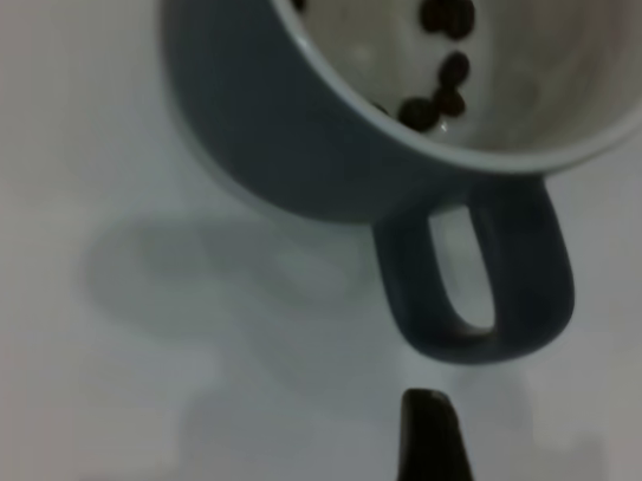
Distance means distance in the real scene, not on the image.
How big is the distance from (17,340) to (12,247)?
0.94 inches

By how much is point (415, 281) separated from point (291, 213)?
4.3 centimetres

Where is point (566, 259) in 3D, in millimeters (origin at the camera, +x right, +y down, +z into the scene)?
(77, 6, 231)

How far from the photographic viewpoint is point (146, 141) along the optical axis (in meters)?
0.19

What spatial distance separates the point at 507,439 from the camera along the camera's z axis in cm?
22.5

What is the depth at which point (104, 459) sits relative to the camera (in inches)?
7.46

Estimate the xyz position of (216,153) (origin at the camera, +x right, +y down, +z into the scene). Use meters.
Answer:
(-0.029, -0.024, 0.198)

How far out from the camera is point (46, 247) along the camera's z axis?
0.608 ft

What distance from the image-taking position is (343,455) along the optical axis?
20.9 centimetres

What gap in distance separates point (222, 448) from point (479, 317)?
86 mm

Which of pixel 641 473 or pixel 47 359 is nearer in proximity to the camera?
pixel 47 359

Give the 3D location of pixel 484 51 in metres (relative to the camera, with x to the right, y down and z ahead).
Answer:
(0.050, -0.058, 0.223)

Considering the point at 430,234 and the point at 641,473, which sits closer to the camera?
the point at 430,234

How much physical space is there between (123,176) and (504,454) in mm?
141

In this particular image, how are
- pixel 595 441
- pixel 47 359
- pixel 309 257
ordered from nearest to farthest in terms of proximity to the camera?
pixel 47 359 < pixel 309 257 < pixel 595 441

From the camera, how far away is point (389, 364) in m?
0.21

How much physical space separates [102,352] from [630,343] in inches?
6.51

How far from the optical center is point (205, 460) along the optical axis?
0.647 feet

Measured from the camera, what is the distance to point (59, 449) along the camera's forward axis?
186 mm

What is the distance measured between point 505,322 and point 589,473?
0.190 feet

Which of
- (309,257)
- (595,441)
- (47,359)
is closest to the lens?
(47,359)

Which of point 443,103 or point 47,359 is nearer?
point 47,359

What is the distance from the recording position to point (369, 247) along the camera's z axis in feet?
0.69
